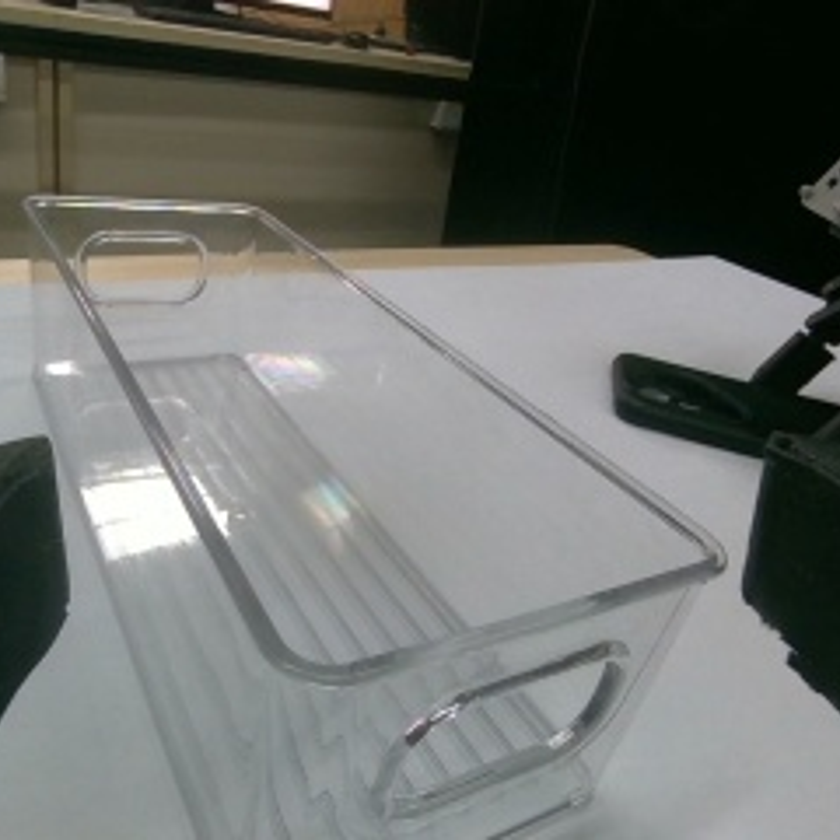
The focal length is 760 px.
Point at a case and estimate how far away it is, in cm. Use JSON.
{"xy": [404, 582], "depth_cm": 24.0}
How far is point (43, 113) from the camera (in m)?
1.381
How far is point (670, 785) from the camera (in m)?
0.188
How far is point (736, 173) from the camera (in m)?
1.317
